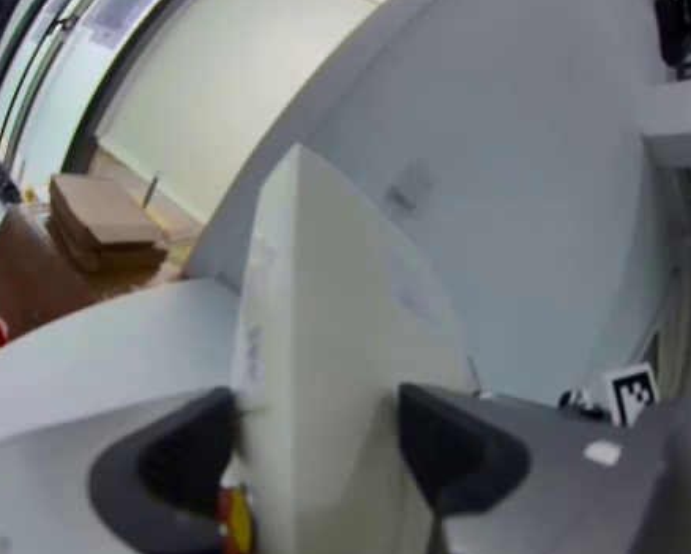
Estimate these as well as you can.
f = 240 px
[request] What distance is the point at (120, 139) from the camera at? Roughly is fine.
[reply] 705 mm.
[request] How far from the camera would you say the point at (239, 295) is? Roughly is fine.
[reply] 596 mm.
[request] Let me know the depth of the point at (507, 117). Roughly is fine.
[reply] 553 mm.
